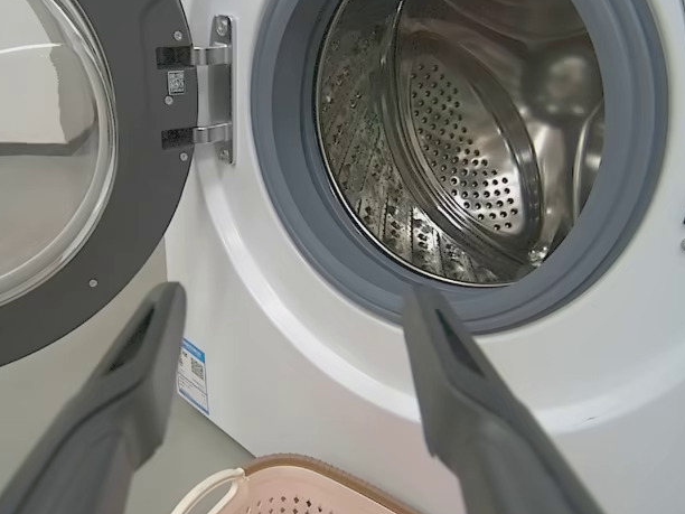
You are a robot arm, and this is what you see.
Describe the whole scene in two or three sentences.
A white front-loading washing machine stands with its round door swung open to the left, showing a shiny perforated metal drum ringed by a gray rubber seal. Two gray gripper fingers reach in from the bottom of the view. Between them, at the bottom edge, is part of a pink basket with a brown rim and a pale handle.
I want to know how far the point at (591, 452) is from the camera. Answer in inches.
about 15.4 in
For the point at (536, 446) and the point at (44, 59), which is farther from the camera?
the point at (44, 59)
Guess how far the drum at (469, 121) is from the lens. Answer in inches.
about 30.3 in
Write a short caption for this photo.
Gripper facing an open washing machine
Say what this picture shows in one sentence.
A two-fingered gray gripper is in front of a white front-loading washing machine with its door open, and a pink basket is below.
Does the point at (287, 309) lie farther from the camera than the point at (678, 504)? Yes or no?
yes
